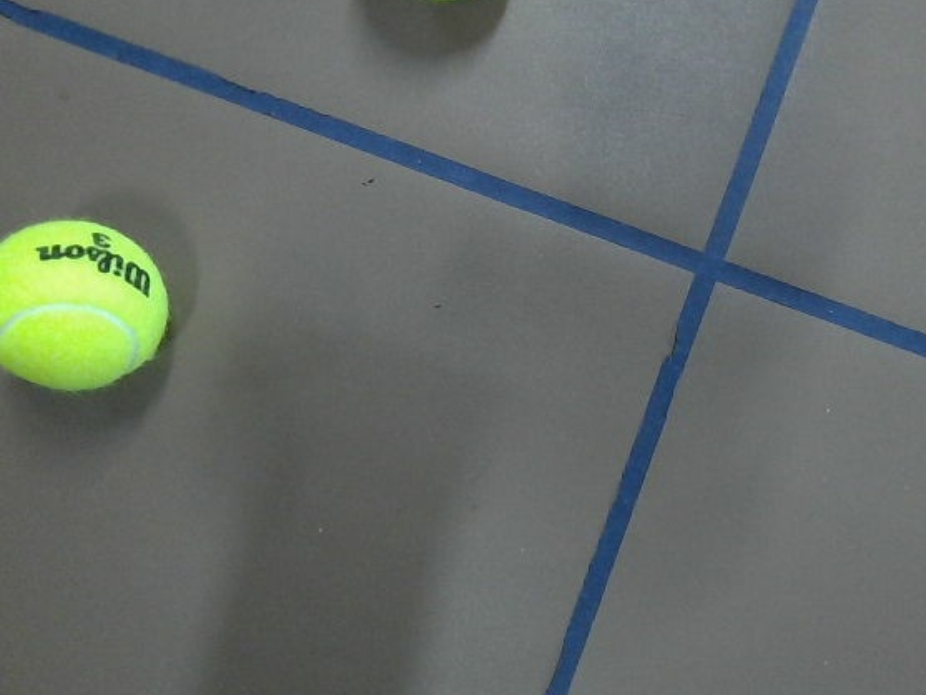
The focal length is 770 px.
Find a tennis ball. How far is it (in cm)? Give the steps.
Position in the image: (83, 295)
Edges: (83, 221), (83, 389)
Size in the image = 389 - 221 = 168 px
Real size ≈ 6.6 cm
Distance from the camera = focal length * real size / size in the image = 770 * 6.6 / 168 = 30.2 cm
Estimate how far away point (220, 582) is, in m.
0.34
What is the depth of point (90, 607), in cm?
34.0
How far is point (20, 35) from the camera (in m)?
0.35
